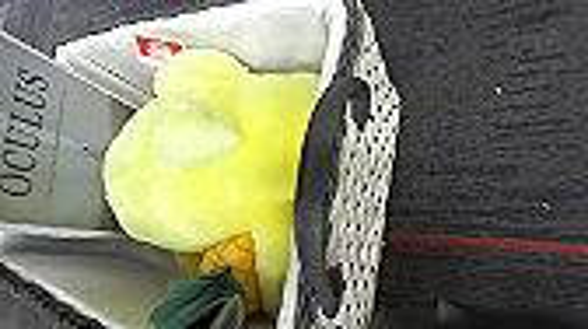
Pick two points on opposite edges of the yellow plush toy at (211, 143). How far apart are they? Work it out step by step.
True size ≈ 18.2 cm
Edge pixels: (187, 250), (232, 56)
Size in pixels = √((232 − 187)² + (250 − 56)²) = 199 px
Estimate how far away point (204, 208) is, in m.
0.241
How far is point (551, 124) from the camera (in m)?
0.273
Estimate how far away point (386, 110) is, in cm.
28.2
